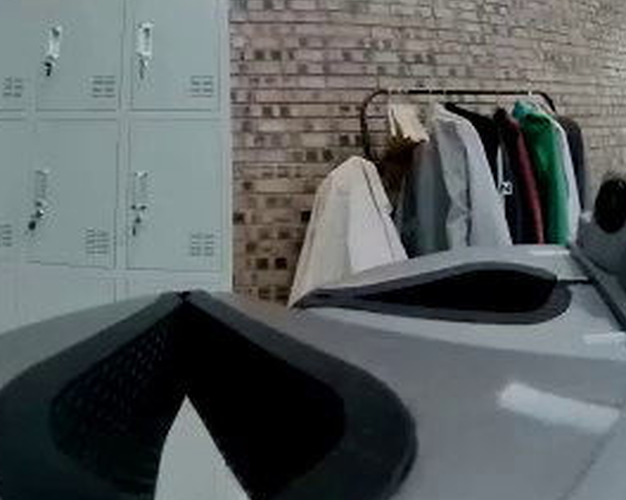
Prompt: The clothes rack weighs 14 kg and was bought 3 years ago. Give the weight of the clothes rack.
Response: 14 kg

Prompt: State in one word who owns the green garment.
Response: Unknown

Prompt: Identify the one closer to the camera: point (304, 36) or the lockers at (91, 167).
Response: lockers at (91, 167)

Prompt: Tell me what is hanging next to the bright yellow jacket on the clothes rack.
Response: There is no bright yellow jacket on the rack, but there is a green one.

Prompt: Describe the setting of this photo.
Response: A room with a brick wall

